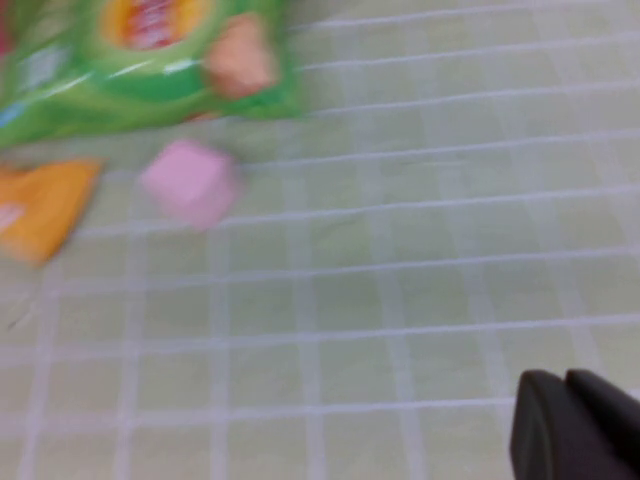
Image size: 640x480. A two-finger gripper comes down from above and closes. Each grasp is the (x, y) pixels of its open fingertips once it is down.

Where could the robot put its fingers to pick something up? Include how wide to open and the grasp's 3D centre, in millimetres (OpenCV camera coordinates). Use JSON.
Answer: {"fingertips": [[166, 245], [222, 149]], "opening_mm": 75, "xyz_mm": [-74, -36, 371]}

